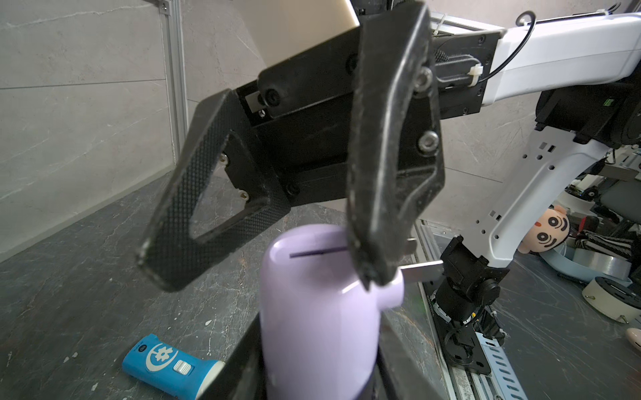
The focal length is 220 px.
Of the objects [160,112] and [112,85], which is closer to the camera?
[112,85]

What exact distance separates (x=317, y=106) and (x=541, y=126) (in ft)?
1.14

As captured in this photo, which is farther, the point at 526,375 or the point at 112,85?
the point at 112,85

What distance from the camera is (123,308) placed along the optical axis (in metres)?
0.33

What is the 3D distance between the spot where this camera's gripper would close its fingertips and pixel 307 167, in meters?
0.07

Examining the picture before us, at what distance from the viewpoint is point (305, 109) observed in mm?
103

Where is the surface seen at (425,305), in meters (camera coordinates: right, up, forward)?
(0.211, -0.215, 0.447)

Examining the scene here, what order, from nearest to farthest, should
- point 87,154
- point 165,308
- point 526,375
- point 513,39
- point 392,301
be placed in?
point 392,301, point 513,39, point 165,308, point 526,375, point 87,154

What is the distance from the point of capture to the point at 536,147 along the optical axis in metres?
0.29

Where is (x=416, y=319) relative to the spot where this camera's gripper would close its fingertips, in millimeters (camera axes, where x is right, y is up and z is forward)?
(178, -173, 320)

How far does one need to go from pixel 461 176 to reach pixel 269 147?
2.291 feet

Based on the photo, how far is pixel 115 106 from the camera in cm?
50.3

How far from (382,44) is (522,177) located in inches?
13.81

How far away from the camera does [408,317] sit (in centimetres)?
41.6

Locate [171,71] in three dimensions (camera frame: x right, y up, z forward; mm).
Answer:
(-408, 307, 616)

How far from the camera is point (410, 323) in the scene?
0.41m

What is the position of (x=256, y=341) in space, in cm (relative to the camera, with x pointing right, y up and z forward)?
(-2.2, -4.8, 7.7)

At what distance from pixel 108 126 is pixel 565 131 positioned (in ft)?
2.63

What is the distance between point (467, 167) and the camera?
64.6cm

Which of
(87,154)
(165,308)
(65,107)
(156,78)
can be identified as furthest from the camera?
(156,78)

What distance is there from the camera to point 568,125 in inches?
10.46

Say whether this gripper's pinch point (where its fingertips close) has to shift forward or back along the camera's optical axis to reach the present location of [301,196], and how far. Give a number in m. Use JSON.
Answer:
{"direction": "forward", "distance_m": 0.032}

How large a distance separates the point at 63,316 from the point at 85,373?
0.311 feet

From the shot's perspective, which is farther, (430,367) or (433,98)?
(430,367)

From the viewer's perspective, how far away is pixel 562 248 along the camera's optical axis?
0.63 m

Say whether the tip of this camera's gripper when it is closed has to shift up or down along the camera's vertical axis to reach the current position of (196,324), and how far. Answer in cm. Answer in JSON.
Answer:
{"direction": "down", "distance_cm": 13.6}

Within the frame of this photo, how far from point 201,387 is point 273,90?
30.4 cm
